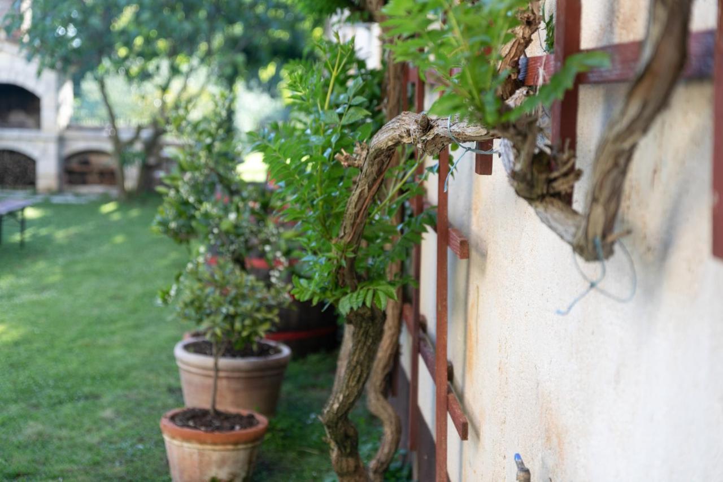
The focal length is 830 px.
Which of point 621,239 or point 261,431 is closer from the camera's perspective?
point 621,239

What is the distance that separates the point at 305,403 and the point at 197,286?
4.82 feet

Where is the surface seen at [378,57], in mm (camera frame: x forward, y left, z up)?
(7035, -141, 1550)

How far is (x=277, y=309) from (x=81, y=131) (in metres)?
13.5

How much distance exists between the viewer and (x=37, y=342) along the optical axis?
265 inches

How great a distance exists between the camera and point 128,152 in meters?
15.8

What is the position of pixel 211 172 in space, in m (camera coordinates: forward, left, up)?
(5.70, 1.03, 0.47)

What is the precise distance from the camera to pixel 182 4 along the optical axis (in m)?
14.5

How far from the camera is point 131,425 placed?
513 cm

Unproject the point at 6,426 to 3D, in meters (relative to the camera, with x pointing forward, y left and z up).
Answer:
(4.95, 2.12, -1.11)

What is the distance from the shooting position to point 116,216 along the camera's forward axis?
13.9m

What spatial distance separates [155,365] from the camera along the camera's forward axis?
6418 millimetres

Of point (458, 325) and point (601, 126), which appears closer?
point (601, 126)

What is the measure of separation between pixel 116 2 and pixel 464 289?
1252 centimetres

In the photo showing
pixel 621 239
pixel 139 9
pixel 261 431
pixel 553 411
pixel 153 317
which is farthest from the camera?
pixel 139 9

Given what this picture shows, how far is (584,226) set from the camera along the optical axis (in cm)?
132

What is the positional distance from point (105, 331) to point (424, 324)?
4.12 metres

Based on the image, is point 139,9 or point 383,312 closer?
point 383,312

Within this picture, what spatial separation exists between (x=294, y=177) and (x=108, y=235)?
31.7 feet

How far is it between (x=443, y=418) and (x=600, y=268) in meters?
1.51

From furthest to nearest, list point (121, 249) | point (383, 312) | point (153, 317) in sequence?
point (121, 249)
point (153, 317)
point (383, 312)

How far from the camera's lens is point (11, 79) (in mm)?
17094

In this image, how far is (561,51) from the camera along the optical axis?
1.55 meters
